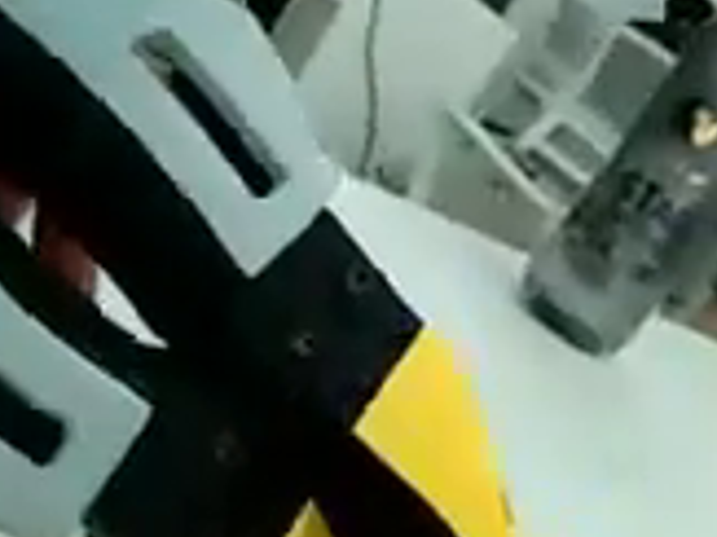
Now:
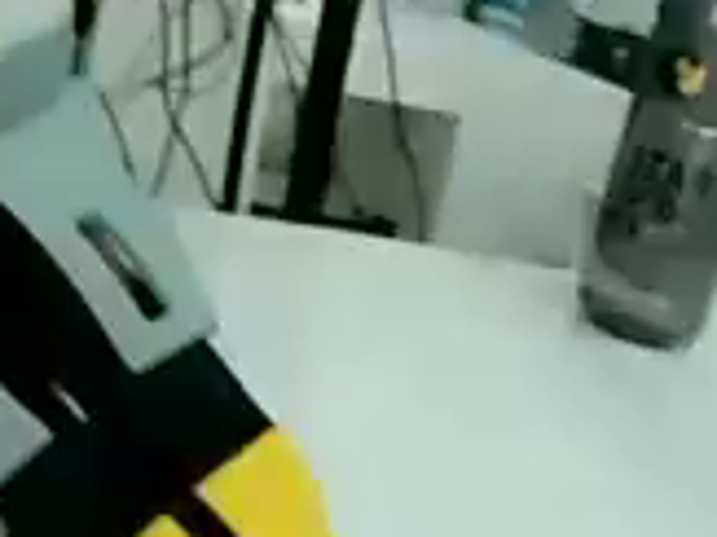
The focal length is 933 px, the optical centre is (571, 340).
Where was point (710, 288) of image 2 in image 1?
[649, 309]
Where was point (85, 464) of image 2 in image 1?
moved
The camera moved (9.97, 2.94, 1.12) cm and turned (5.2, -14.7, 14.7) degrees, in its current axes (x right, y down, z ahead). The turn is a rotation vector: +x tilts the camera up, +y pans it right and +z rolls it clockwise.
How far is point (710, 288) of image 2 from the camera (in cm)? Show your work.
In image 1: (649, 309)
Lens distortion: small
Without the rotation = (649, 309) rotated by (-5.2, 14.7, -14.7) degrees = (898, 342)
Disparity in x = 898 - 710 = 188 px
Pixels from centre = 898 - 571 = 327 px
Depth = (focal length · move right - pixels from centre · move ahead) / disparity = (933 · 9.97 - 327 · 1.12) / 188 = (9302.01 - 366.24) / 188 = 8935.77 / 188 = 47.5 cm
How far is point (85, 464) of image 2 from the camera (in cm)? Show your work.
In image 1: it moved, so can't triangulate
Depth by eye ≈ 13.5 cm
